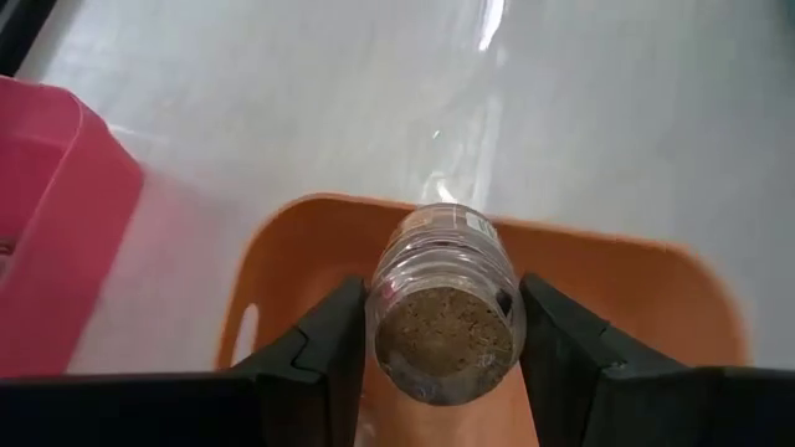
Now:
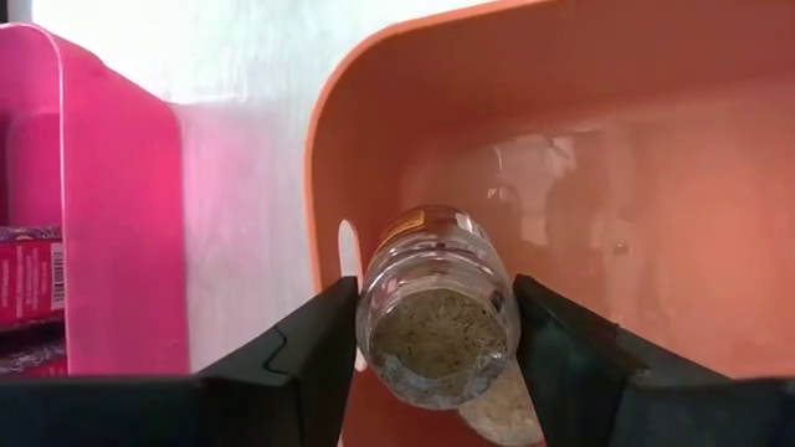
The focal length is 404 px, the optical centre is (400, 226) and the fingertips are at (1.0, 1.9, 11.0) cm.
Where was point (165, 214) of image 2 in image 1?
[101, 253]
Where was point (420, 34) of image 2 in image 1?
[350, 202]
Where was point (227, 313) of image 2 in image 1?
[117, 354]
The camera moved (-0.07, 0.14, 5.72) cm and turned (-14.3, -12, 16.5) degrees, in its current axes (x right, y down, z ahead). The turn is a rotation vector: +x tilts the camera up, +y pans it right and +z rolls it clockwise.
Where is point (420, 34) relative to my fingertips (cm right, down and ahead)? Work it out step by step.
Same point in image 1: (350, 202)
Lens distortion: small
Corrected for the turn = (350, 202) rotated by (14.3, 12, -16.5) degrees = (414, 102)
Disparity in y = 102 - 34 = 68 px
Pixels from centre = 102 - 226 = -124 px
Depth = (focal length * move down - pixels from centre * move ahead) / disparity = (404 * 0.14 - (-124) * 5.72) / 68 = (56.56 - (-709.28)) / 68 = 765.84 / 68 = 11.3 cm
Right of the camera = (x - centre x) * depth / focal length = (420 - 400) * 11.3 / 404 = 0.6 cm
Down from the camera = (y - centre y) * depth / focal length = (34 - 226) * 11.3 / 404 = -5.4 cm
From the fingertips = (right, down, depth) - fingertips = (0.6, -5.4, 11.3) - (1.0, 1.9, 11.0) = (-0.4, -7.3, 0.3) cm
Between the fingers? no
